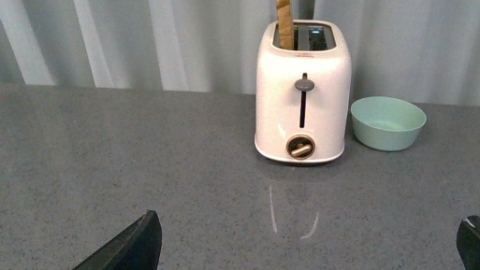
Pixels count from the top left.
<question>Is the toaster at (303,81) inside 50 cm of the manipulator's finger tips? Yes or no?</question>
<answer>yes</answer>
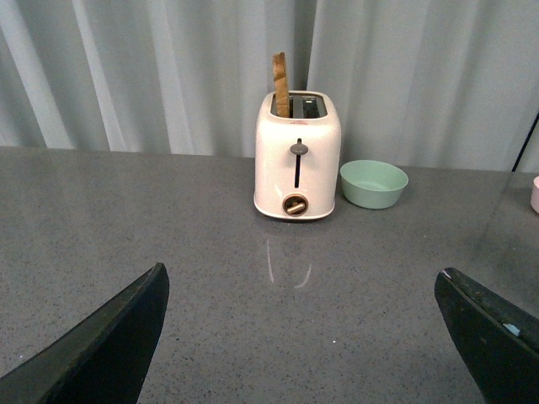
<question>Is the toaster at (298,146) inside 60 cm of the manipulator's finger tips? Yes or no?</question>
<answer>yes</answer>
